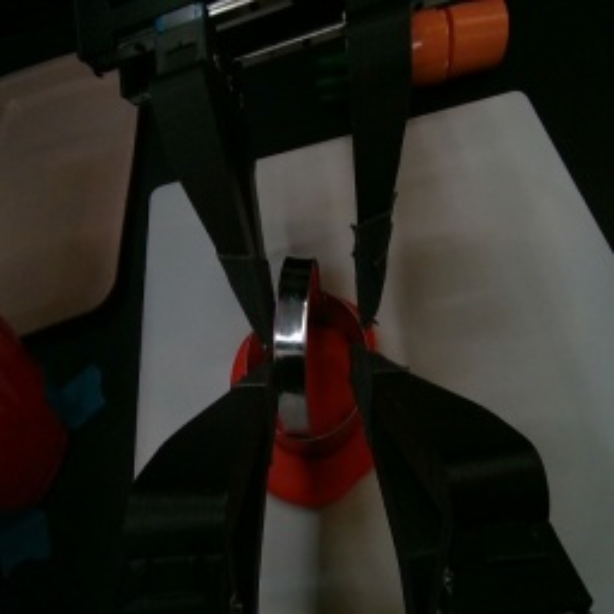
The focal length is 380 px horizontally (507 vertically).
Operator: Checking: how far is the board near <504, 243> from my camera right now?
Robot: I'd estimate 22.5 centimeters.
Operator: How far back from the lens is pixel <310, 92>?
Robot: 29.9 centimeters from the camera.
Operator: Is it pixel <161, 245> or pixel <111, 466> that's closer to the camera?
Robot: Pixel <111, 466> sits closer.
Operator: Going by depth from the camera, is pixel <581, 548> the nearer one relative to pixel <56, 260>? Return a boolean.
Robot: True
